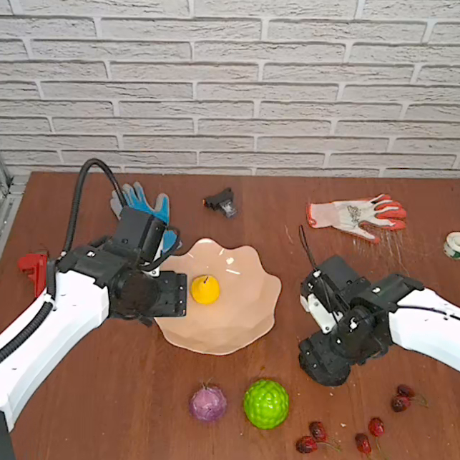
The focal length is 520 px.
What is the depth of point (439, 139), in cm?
120.7
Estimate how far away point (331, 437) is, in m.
0.867
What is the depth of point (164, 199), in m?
1.184
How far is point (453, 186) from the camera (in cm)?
125.9
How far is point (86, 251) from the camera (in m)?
0.613
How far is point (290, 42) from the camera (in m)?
1.018
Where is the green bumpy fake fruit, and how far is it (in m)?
(266, 403), 0.832 m
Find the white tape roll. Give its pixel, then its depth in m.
(457, 244), 1.110 m
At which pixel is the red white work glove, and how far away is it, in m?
(351, 217), 1.179 m
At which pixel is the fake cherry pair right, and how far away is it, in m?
(403, 394), 0.896 m
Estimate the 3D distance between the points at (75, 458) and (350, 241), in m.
0.692
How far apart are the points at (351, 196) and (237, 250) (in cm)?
35.5
